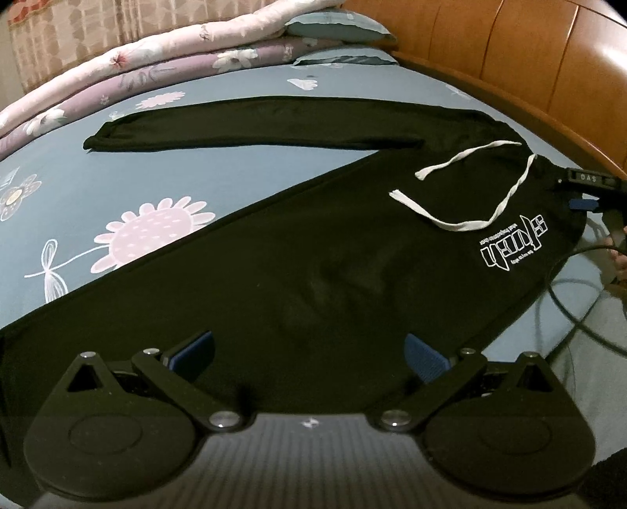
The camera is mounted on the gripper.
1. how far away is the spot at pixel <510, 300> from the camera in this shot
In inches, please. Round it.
The depth is 9 inches.
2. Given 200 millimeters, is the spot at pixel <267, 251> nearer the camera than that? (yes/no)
no
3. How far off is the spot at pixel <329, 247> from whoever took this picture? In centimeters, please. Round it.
The spot at pixel <329, 247> sits about 25 centimeters away.
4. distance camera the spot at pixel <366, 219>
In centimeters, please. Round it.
Close to 28 centimeters.
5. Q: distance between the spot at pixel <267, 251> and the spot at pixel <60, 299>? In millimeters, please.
About 210 millimeters.
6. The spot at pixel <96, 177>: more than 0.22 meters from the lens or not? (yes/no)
yes
